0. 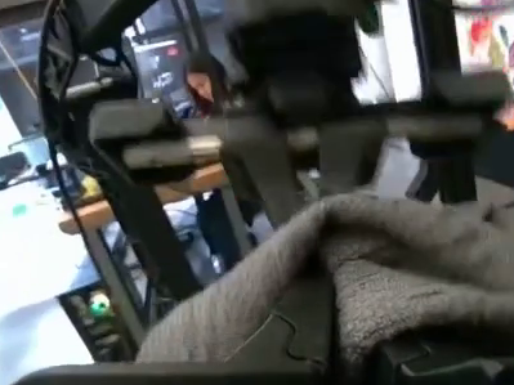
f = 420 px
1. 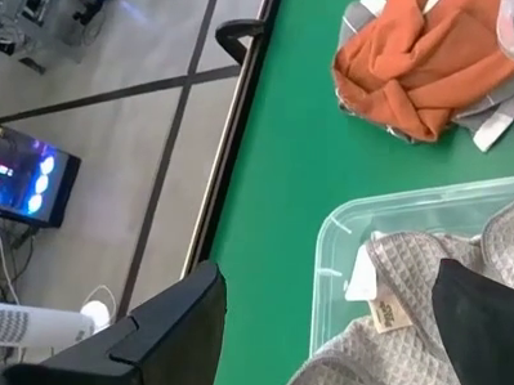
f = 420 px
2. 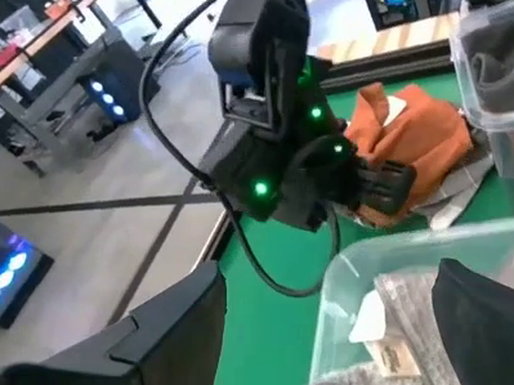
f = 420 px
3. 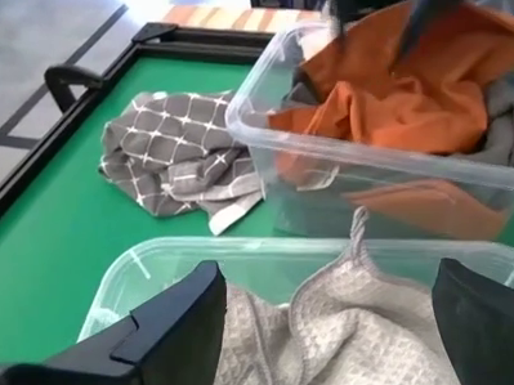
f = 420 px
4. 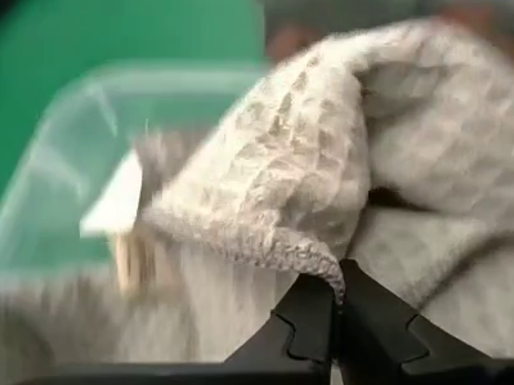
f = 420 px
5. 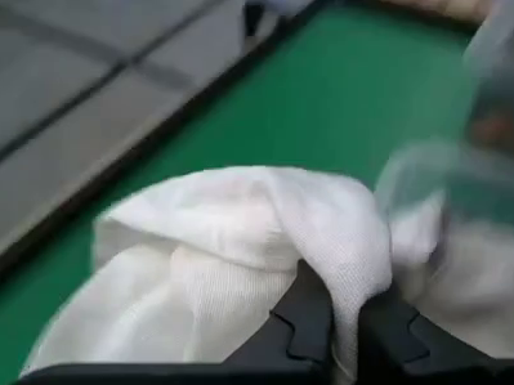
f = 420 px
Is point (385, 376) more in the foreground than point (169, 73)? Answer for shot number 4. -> yes
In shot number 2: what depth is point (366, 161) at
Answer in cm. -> roughly 42.3 centimeters
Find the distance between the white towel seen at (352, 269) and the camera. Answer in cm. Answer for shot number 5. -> roughly 8.5 centimeters
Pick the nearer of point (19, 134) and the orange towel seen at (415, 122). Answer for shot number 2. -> the orange towel seen at (415, 122)
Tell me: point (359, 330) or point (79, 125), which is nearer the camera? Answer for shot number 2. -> point (359, 330)
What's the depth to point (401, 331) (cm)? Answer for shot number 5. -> roughly 6.5 centimeters
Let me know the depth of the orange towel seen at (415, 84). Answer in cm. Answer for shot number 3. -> roughly 36.1 centimeters
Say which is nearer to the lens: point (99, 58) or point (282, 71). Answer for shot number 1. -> point (282, 71)
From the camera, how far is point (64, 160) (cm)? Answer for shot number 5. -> roughly 174.4 centimeters
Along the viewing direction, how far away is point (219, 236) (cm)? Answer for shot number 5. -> roughly 12.2 centimeters
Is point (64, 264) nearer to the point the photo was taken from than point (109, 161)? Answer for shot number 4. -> yes
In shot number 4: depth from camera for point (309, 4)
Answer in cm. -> roughly 25.8 centimeters
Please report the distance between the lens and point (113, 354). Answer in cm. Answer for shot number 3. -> roughly 6.1 centimeters
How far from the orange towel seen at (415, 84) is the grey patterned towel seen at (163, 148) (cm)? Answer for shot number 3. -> roughly 28.0 centimeters
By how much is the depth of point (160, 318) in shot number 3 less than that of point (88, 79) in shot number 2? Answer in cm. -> 326.5 centimeters
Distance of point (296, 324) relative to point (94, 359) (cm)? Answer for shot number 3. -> roughly 19.5 centimeters
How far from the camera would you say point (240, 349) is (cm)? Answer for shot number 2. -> roughly 47.2 centimeters
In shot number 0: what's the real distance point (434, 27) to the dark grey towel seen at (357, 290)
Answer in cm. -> roughly 42.2 centimeters
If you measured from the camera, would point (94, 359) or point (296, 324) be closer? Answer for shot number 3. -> point (94, 359)
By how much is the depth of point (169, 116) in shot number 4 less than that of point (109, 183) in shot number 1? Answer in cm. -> 204.3 centimeters
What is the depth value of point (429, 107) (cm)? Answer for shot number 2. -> roughly 48.3 centimeters
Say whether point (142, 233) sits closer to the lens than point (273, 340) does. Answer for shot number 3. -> no
